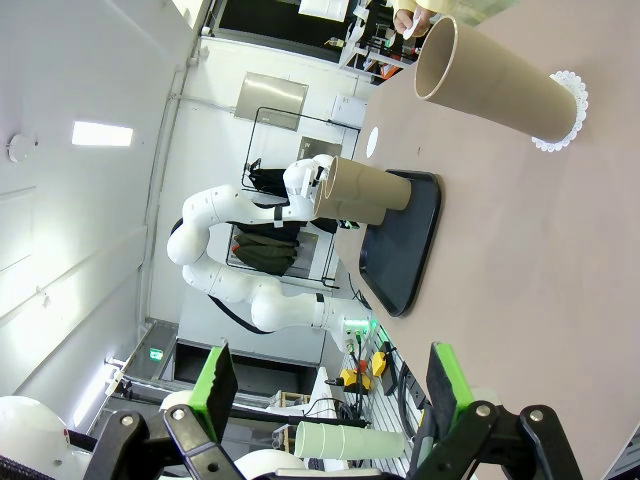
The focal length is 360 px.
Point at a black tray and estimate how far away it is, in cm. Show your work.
Location: (394, 252)
Edge pixels: (379, 299), (419, 172)
Apparent size = √((419 - 379)² + (299 - 172)²) = 133 px
Actual size ≈ 26.5 cm
Distance = focal length × actual size / apparent size = 360 × 26.5 / 133 = 71.7 cm
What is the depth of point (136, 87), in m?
2.817
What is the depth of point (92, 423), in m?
2.773
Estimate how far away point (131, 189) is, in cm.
337.1
